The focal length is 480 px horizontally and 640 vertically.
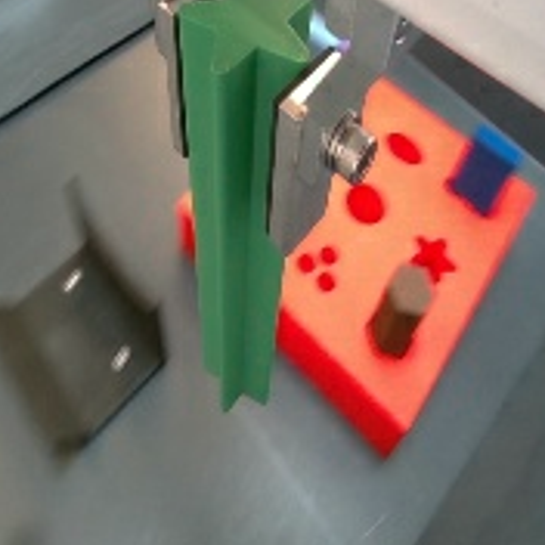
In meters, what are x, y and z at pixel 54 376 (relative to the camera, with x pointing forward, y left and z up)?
(0.379, 0.179, -0.064)

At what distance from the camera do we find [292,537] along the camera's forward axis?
0.361 m

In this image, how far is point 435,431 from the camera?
40.9 centimetres

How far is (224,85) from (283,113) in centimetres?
1.7

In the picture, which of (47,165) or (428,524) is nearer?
(428,524)

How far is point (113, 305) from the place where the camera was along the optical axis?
0.415 m

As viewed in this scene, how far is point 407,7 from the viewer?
7.9 centimetres

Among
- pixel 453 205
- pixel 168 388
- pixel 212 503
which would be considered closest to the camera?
pixel 212 503

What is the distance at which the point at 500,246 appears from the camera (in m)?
0.431

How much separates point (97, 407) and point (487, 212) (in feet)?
1.157

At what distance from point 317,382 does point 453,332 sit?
0.110 metres

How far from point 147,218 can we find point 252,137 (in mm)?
351

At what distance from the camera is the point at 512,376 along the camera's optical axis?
438 mm

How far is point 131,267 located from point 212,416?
13.2 centimetres

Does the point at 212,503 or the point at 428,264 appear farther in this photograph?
the point at 428,264

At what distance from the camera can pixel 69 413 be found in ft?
1.194

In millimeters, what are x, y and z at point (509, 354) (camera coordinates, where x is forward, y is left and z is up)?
(447, -207, -54)

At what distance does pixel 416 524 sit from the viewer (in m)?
0.376

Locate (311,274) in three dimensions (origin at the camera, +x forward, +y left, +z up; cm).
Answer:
(39.9, -3.1, -0.1)

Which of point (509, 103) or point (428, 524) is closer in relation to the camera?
point (428, 524)

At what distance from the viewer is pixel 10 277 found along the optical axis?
422 millimetres

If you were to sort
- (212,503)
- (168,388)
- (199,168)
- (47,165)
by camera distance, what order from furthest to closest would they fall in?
(47,165), (168,388), (212,503), (199,168)

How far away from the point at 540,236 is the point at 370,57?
1.533 feet
